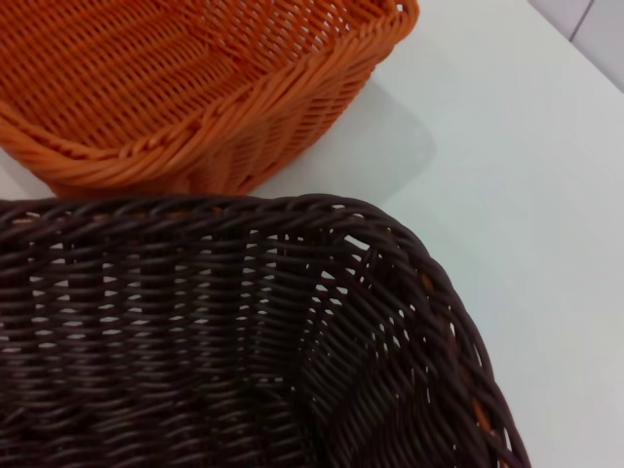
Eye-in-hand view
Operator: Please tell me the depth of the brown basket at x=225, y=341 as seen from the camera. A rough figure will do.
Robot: Roughly 9 inches.
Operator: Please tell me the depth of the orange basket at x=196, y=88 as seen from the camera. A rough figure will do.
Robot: Roughly 13 inches.
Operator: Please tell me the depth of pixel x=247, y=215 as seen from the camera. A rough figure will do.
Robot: Roughly 7 inches.
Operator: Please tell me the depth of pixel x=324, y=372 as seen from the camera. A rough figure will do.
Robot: Roughly 9 inches.
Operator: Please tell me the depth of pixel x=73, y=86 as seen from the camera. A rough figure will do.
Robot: Roughly 13 inches.
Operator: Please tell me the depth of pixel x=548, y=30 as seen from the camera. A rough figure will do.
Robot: Roughly 18 inches.
